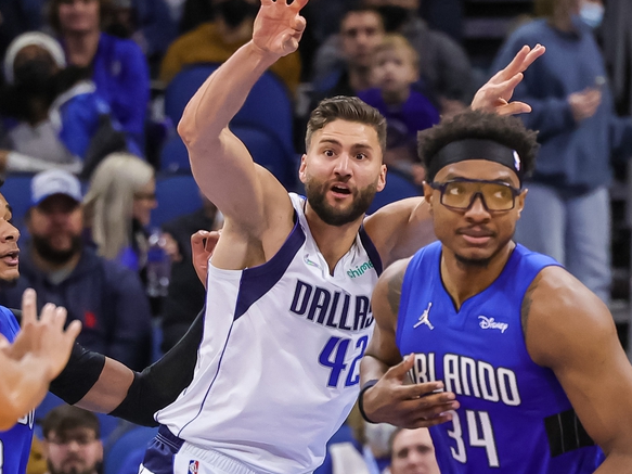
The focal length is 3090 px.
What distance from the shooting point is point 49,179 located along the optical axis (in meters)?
16.2

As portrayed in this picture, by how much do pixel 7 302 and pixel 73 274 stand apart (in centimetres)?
80

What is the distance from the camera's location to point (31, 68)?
17.9 m

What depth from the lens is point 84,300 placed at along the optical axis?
16263 mm

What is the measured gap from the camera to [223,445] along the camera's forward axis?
10367 millimetres

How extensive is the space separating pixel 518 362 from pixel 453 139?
35.9 inches

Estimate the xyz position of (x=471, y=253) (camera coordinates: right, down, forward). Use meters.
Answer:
(0.49, 0.05, 9.82)

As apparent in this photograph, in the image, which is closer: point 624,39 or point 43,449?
point 43,449

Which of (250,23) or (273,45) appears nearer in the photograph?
(273,45)

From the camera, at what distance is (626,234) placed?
21215 mm

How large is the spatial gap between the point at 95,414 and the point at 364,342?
6064 millimetres

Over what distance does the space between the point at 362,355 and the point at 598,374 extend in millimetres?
1439

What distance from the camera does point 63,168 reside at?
58.8ft

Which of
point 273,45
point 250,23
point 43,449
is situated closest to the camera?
point 273,45

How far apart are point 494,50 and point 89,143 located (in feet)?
20.3

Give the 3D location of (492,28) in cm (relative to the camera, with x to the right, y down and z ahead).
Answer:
(136, -160, 2374)

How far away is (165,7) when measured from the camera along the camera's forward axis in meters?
21.5

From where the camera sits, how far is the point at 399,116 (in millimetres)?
17868

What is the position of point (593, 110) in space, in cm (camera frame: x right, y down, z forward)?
(155, -71, 1733)

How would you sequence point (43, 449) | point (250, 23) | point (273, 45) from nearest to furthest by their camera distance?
point (273, 45) < point (43, 449) < point (250, 23)

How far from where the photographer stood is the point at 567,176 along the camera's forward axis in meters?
17.7

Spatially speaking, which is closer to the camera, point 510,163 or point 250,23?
point 510,163

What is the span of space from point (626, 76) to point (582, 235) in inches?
204
